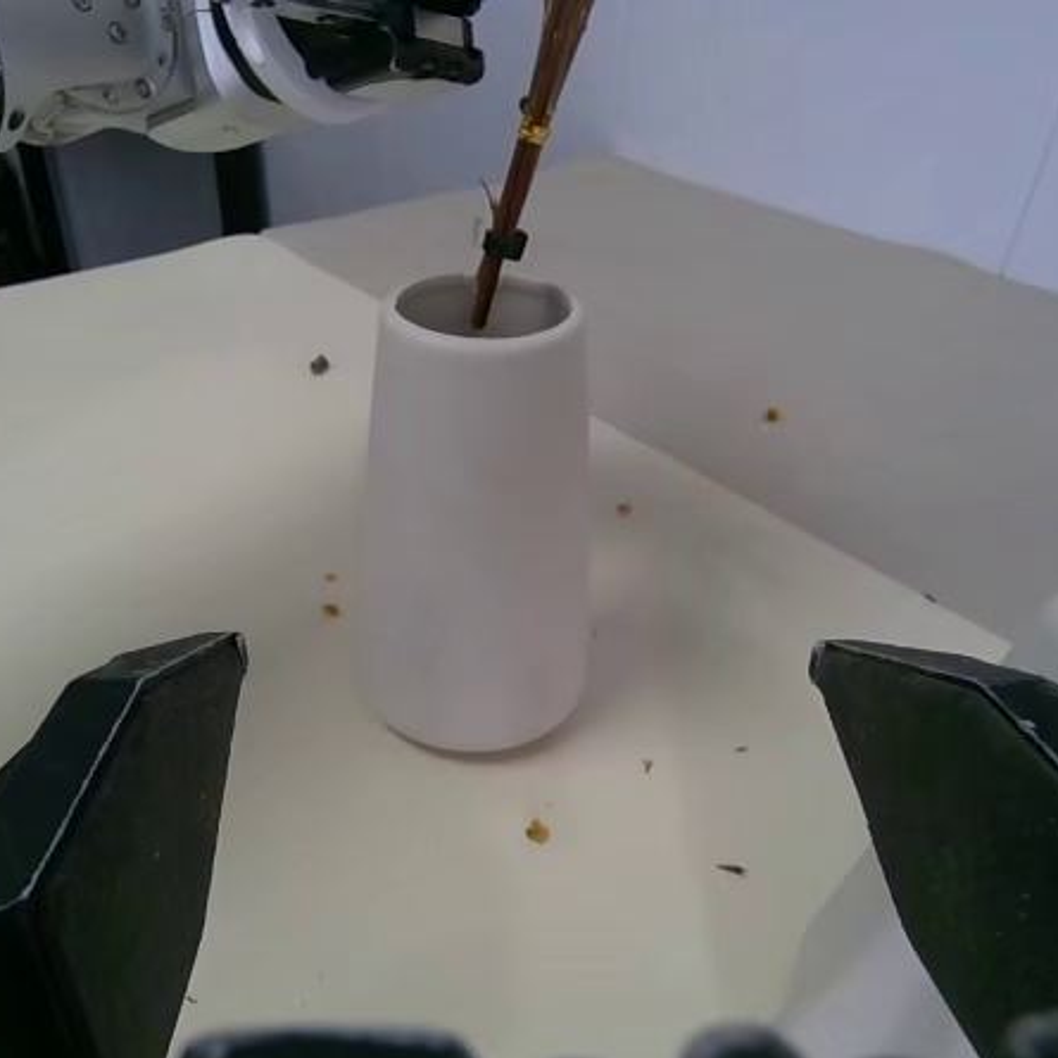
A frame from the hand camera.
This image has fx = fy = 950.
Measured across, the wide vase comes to 6.5 centimetres.
